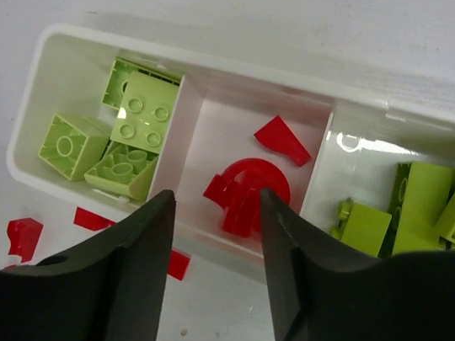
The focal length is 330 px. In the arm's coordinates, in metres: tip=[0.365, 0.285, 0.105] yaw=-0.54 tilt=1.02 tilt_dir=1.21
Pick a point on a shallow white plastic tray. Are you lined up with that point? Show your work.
Shallow white plastic tray: at (356, 133)
Going straight down, the gripper lands at: (246, 195)
Gap right in the image: about 0.066 m
Gap up in the image: about 0.036 m
Image right, in the arm's axes = (cos(yaw), sin(yaw)) = (cos(-0.54), sin(-0.54)) = (0.858, -0.514)
Image up, in the arm's axes = (-sin(yaw), cos(yaw)) = (0.514, 0.858)
Move = gap right * image right + gap up * image up = 0.066 * (0.858, -0.514) + 0.036 * (0.514, 0.858) = (0.075, -0.003) m
New position = tip + move = (0.365, 0.285) + (0.075, -0.003) = (0.440, 0.282) m
Length of the move = sqrt(0.075^2 + (-0.003)^2) = 0.075 m
Lined up (within 0.02 m)? 0.075 >= 0.02, so no
